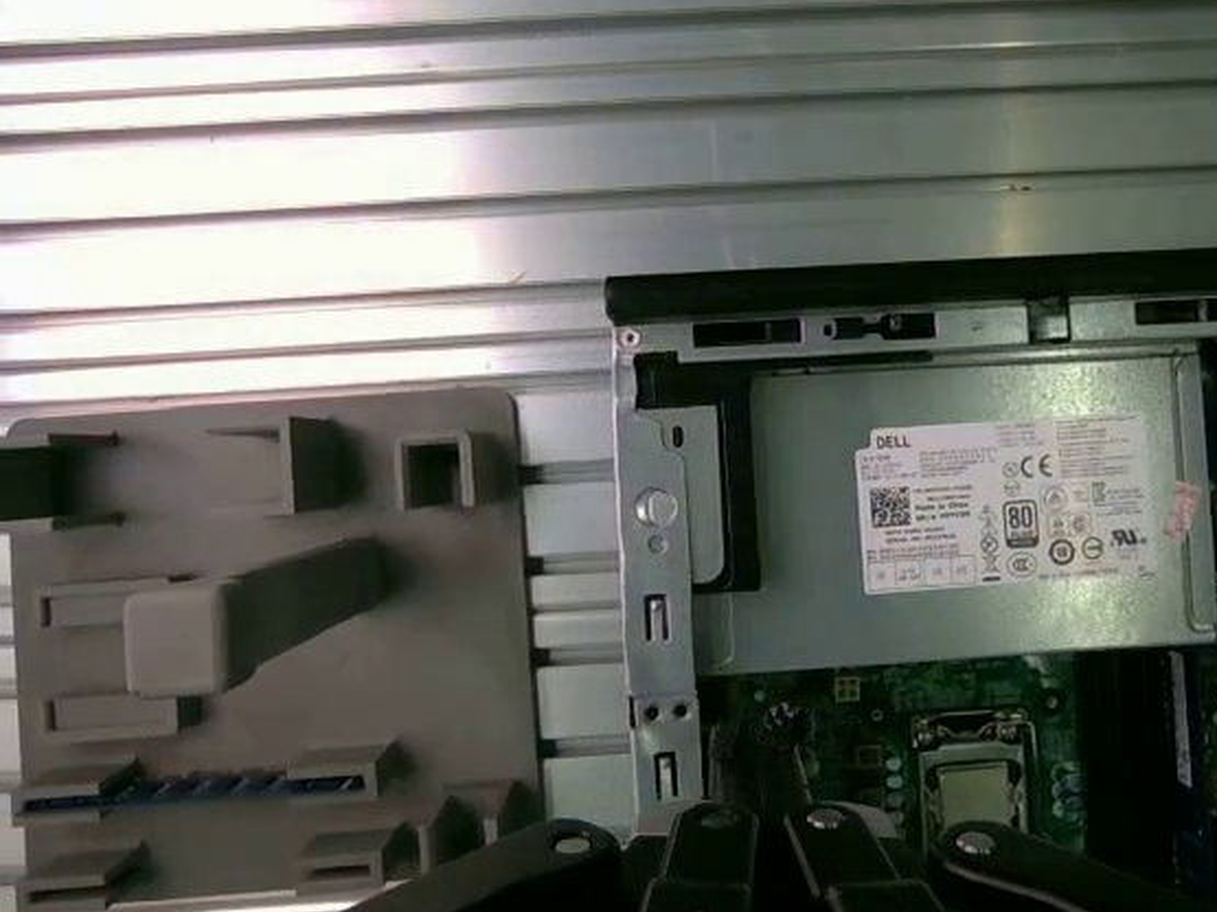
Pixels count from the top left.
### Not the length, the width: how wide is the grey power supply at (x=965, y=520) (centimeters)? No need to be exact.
8 centimetres, roughly.

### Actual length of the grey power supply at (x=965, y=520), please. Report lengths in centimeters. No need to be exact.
11 centimetres or so.

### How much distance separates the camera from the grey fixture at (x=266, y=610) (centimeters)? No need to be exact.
It's about 26 centimetres away.

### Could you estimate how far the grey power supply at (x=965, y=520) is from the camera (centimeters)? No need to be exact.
Its depth is about 22 centimetres.

